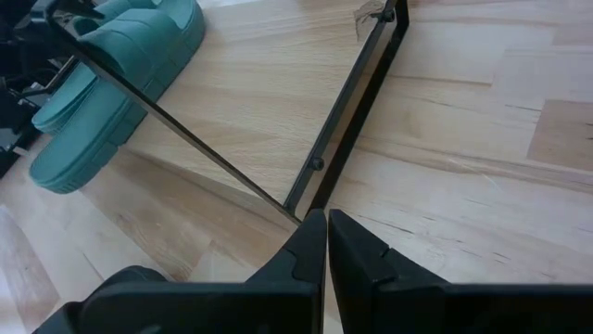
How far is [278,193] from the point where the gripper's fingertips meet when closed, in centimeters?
8.2

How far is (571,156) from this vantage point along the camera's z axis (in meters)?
0.164

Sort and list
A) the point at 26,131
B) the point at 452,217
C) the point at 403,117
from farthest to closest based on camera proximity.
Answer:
the point at 26,131 → the point at 403,117 → the point at 452,217

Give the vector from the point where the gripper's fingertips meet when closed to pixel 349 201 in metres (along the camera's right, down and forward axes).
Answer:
(0.026, 0.005, 0.102)

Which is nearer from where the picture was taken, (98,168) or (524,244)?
(524,244)

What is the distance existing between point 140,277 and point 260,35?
0.235 m

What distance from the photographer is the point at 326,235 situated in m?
0.083

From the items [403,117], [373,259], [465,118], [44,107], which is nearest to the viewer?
[373,259]

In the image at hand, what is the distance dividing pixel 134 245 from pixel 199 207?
8.2cm

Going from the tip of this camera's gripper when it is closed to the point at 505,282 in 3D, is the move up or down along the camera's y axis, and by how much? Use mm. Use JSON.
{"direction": "down", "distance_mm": 39}

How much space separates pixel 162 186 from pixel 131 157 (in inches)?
3.67

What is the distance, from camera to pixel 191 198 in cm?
28.8

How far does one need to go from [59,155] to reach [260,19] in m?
0.237

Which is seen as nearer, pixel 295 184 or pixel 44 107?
pixel 295 184

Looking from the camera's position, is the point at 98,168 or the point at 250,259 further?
the point at 98,168

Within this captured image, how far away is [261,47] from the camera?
27.6 cm

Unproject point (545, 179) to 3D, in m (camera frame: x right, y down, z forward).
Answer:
(0.137, 0.006, 0.165)

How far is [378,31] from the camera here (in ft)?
0.728

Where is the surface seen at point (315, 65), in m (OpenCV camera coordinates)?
(0.014, -0.079, 0.231)

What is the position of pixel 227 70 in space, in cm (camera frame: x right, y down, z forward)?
(-6.6, -9.2, 28.5)

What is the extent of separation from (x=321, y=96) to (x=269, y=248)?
11.6 cm

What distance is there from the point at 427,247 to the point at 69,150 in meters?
0.319

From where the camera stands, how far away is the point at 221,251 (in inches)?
9.49

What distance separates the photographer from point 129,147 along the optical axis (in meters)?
0.297

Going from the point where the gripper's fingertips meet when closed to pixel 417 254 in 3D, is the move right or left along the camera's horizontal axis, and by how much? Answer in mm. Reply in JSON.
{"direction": "right", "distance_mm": 60}

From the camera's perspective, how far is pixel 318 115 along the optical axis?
204 millimetres

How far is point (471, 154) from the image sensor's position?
0.620ft
